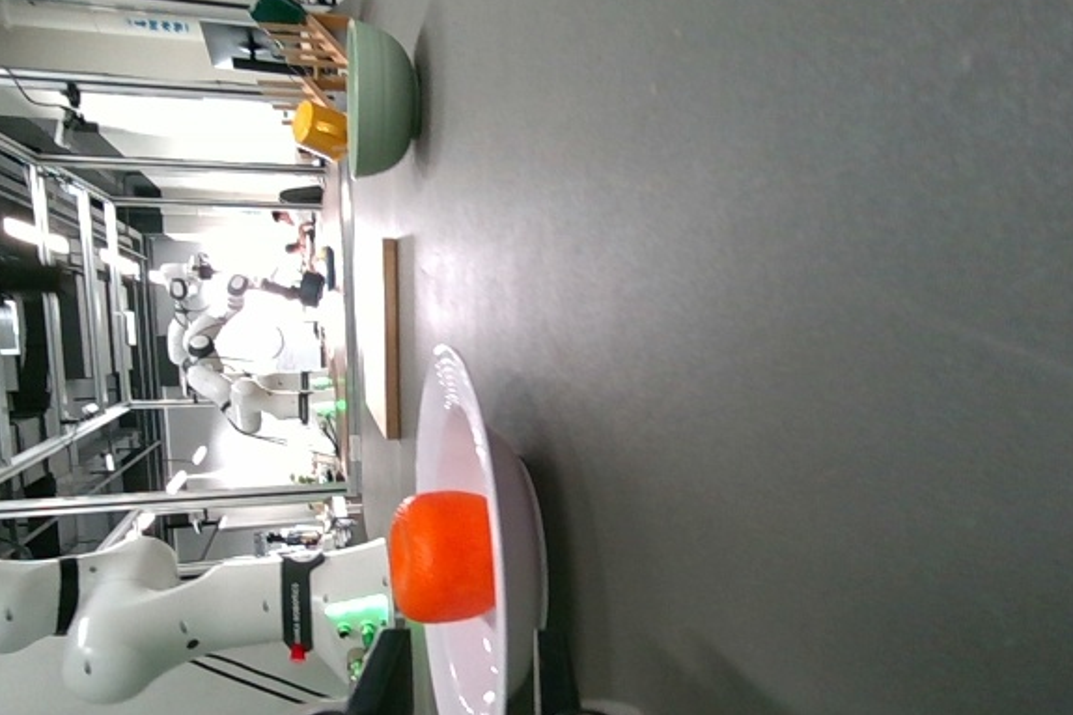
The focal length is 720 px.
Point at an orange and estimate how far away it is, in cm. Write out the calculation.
Position in the image: (445, 555)
Edges: (437, 491), (444, 622)
Size in the image = √((444 - 437)² + (622 - 491)²) = 131 px
True size ≈ 6.3 cm
Distance = focal length · true size / size in the image = 720 · 6.3 / 131 = 34.6 cm
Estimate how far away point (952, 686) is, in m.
0.120
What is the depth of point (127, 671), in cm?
80.6
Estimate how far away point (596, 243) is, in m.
0.259
